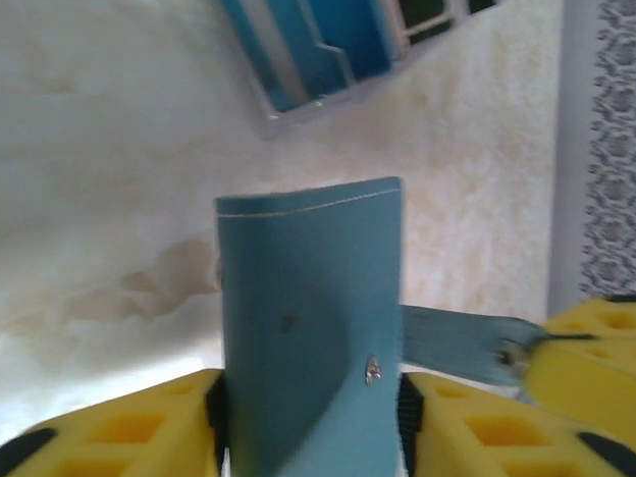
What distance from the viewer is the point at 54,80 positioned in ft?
0.41

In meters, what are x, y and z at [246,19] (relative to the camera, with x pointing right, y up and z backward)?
(-0.028, 0.086, -0.157)

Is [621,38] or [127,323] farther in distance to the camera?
[621,38]

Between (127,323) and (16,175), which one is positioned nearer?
(16,175)

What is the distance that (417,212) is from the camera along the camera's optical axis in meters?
0.30

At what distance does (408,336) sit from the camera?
133 millimetres

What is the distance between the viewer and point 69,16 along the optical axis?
12.6 cm

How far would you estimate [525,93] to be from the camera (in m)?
0.46

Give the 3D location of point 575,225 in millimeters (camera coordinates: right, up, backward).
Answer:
(385, 19, -599)

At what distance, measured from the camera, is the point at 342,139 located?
22.9cm

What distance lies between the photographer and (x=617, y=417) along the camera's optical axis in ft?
0.32

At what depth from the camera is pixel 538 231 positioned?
54.7 centimetres

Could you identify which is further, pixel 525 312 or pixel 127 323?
pixel 525 312

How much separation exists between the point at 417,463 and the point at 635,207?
2.073 feet

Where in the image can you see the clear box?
(319,57)

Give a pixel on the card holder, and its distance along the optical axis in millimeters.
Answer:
[299,281], 84 millimeters

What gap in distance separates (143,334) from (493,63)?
388 mm

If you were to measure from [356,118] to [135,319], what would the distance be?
16.2 centimetres

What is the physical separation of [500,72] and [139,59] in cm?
37.0
